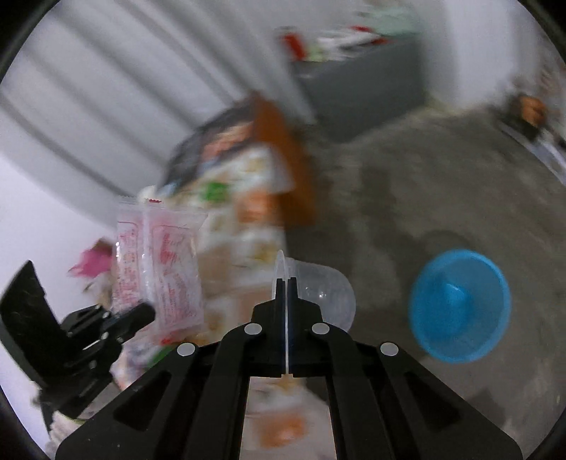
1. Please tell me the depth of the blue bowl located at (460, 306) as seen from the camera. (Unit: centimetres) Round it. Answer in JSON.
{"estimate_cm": 47}
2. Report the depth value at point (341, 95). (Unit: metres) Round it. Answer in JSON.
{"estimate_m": 0.74}
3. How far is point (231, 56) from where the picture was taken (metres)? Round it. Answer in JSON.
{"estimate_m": 0.69}
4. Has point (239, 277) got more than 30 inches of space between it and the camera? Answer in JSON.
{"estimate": false}
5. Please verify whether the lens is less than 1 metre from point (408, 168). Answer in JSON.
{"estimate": true}
